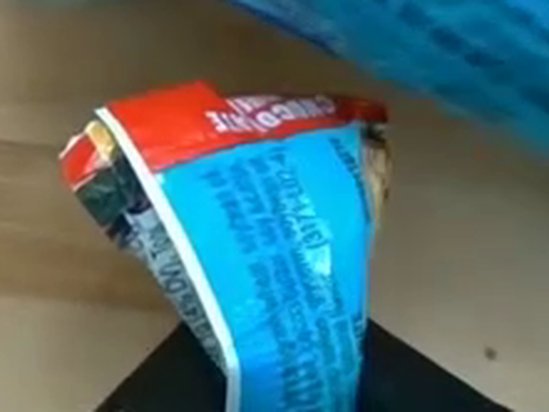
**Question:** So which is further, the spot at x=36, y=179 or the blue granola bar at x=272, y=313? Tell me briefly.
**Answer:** Farther: the spot at x=36, y=179

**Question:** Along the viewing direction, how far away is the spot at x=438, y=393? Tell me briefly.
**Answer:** Depth: 7.9 centimeters.

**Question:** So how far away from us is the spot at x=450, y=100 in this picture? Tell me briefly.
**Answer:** The camera is 8.6 centimeters from the spot at x=450, y=100.

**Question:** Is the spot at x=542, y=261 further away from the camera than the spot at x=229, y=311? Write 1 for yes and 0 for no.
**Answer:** 1

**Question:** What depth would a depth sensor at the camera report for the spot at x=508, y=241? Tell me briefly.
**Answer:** I'd estimate 11.6 centimeters.

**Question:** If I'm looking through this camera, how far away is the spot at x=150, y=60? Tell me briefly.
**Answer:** I'd estimate 10.6 centimeters.

